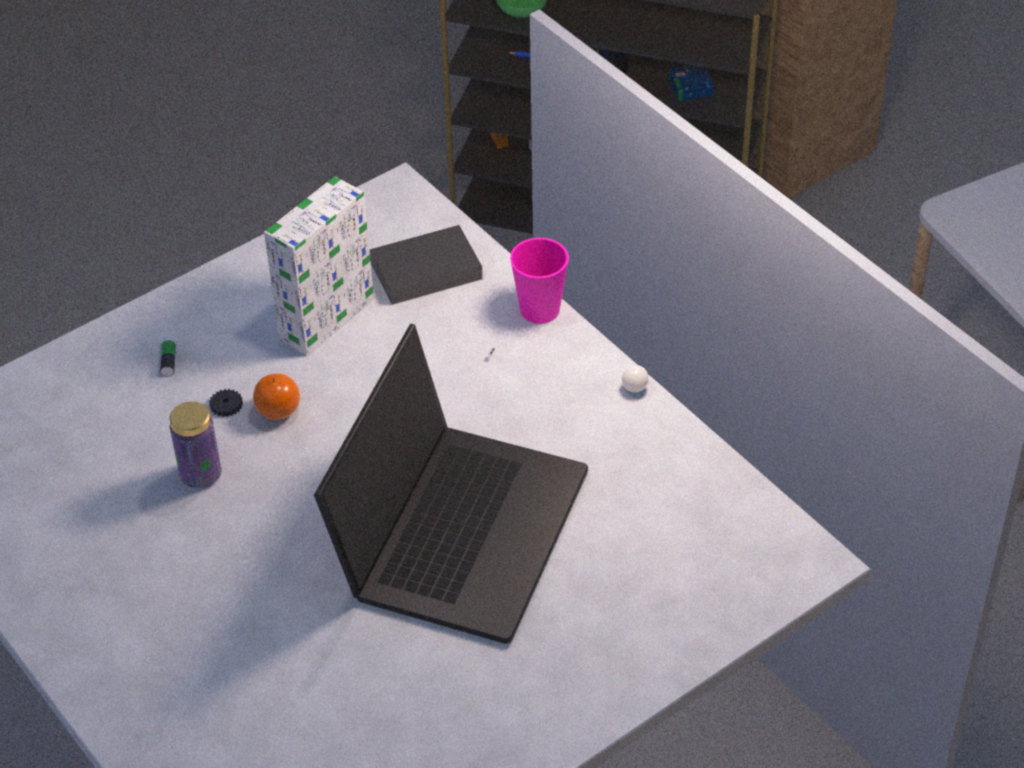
Compute the norm of the vector from the jar located at <195, 444> to the gear located at <226, 402>. About 0.6 ft.
Taking the gear located at <226, 402> as the reference, how far behind it is the surface at <819, 155> in depth? About 5.3 ft.
What's the camera depth reading for the jar located at <195, 444>? About 9.4 ft.
what is distance of the laptop located at <441, 508> to the camera About 9.5 ft.
Figure out whether the surface at <533, 555> or the surface at <280, 203> is nearer the camera. The surface at <533, 555>.
Pick the nearer of the surface at <273, 480> and the surface at <435, 178>. The surface at <273, 480>.
What's the distance from my viewpoint to the battery located at <168, 355>? About 10.2 ft.
